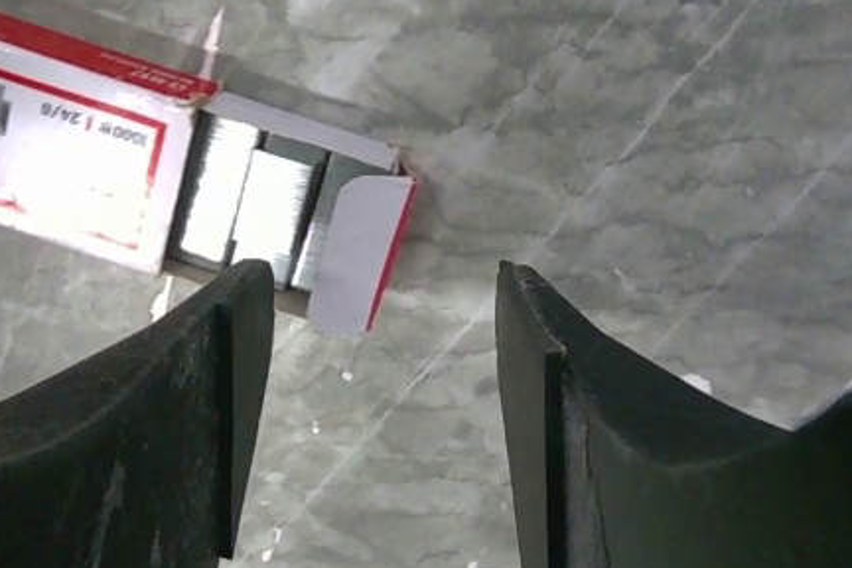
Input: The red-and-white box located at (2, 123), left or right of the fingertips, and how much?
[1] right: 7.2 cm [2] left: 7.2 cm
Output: [2] left: 7.2 cm
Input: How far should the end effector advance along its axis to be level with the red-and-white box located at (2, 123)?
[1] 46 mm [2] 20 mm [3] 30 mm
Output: [3] 30 mm
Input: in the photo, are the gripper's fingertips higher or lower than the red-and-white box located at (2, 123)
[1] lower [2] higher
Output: [1] lower
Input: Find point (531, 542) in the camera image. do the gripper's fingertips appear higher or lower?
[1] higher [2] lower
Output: [1] higher
